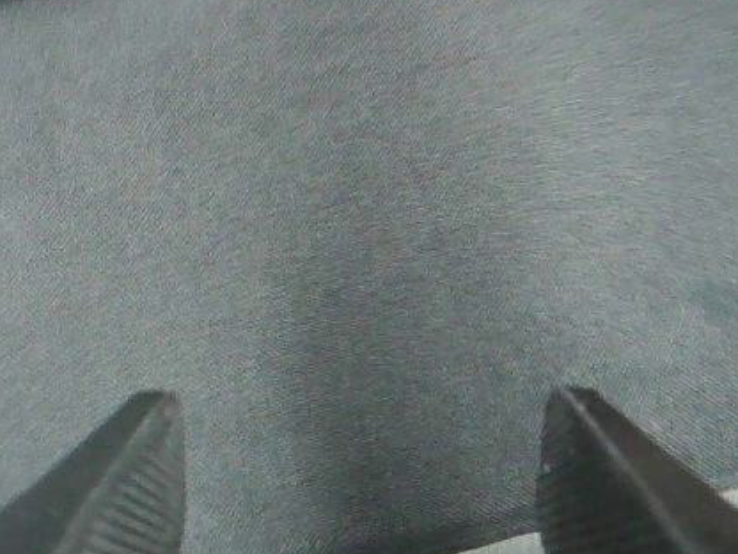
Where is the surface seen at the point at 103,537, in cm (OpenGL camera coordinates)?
(-2.6, -2.5, -8.8)

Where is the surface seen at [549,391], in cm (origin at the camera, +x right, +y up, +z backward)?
(7.4, -4.7, -36.6)

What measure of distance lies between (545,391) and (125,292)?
0.592 ft

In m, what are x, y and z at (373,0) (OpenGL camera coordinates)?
(0.002, 0.128, -0.400)

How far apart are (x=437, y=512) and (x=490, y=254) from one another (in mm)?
108

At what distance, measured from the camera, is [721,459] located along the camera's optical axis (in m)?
0.36

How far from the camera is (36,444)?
1.172ft

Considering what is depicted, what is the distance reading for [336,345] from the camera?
14.50 inches

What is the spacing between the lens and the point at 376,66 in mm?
394

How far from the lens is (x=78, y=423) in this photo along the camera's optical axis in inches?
14.15

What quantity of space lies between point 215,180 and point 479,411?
15.0 cm

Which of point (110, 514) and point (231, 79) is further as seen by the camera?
point (231, 79)

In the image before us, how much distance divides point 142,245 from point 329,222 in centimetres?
8.1

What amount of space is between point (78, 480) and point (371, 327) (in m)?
0.28

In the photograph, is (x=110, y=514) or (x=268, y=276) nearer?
(x=110, y=514)

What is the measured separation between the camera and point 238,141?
386mm

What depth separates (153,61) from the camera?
392 millimetres

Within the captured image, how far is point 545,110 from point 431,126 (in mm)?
52

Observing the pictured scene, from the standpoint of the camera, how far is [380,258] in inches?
14.81

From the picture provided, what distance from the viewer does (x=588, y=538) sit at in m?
0.10
